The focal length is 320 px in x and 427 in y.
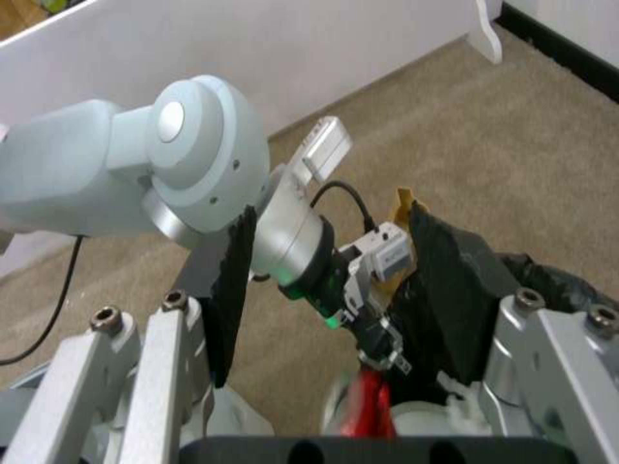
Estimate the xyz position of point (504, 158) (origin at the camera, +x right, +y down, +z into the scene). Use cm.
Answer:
(45.0, -13.2, 73.2)

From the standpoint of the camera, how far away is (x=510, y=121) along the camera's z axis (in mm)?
782

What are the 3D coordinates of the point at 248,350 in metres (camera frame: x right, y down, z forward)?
(-0.129, 0.181, 0.648)

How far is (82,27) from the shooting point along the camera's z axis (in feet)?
2.182

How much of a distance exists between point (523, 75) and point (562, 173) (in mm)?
287

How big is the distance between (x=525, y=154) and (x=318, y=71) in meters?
0.541

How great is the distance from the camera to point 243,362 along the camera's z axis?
25.14 inches

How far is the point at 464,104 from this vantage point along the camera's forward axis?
2.786 ft

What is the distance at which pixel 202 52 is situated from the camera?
2.516 feet

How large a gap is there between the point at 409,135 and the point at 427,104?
108 mm

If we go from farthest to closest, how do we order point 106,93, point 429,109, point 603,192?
point 429,109, point 106,93, point 603,192

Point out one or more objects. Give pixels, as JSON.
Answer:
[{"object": "red can", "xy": [366, 406]}]

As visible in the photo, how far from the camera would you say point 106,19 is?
26.45 inches

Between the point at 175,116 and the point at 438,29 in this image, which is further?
the point at 438,29

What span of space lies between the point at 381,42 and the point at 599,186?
0.577 metres

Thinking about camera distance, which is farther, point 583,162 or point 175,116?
point 583,162

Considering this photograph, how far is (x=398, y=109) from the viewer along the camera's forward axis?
0.901 meters

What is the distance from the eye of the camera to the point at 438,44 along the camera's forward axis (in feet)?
3.151
